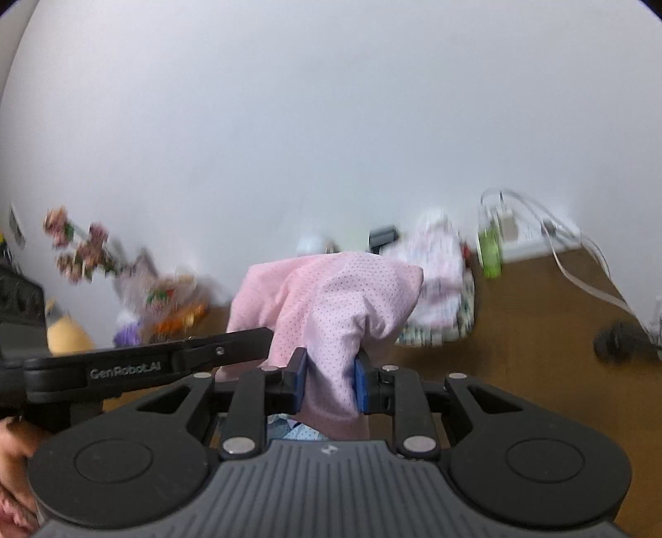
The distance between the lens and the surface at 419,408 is 72 mm.
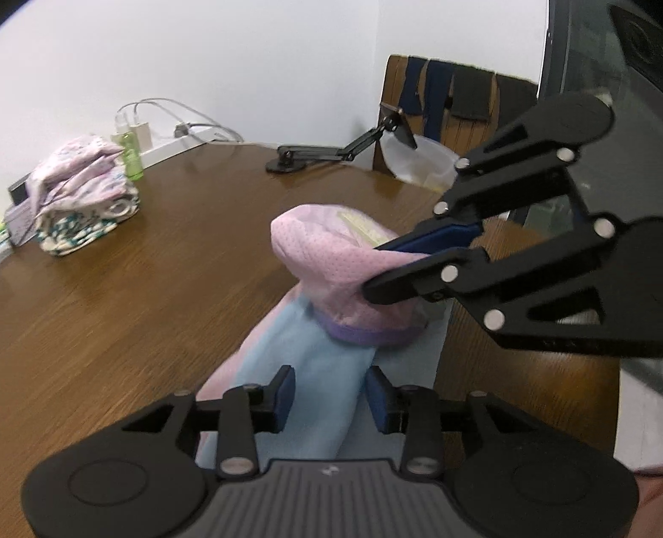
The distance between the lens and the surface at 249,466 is 57 mm.
